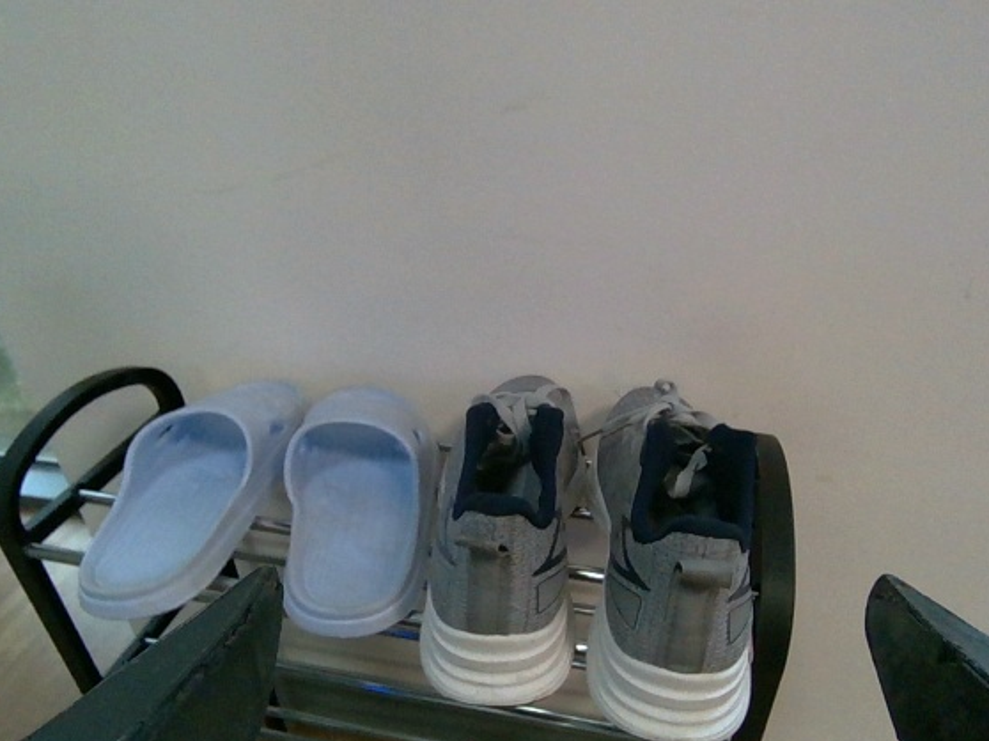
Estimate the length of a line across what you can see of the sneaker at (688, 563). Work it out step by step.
Real span ≈ 6.9 cm
Opposite edges: (608, 561), (746, 566)
Span in pixels = sqrt((746 - 608)^2 + (566 - 561)^2) = 138 px
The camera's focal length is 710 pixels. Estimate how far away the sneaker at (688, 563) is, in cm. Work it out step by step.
Depth = focal length * real span / span in pixels = 710 * 6.9 / 138 = 35.5 cm
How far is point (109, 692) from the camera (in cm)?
7.1
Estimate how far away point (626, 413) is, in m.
0.487
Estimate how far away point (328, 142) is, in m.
0.492
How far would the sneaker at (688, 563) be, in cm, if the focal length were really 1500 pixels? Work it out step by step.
Depth = focal length * real span / span in pixels = 1500 * 6.9 / 138 = 75.0 cm
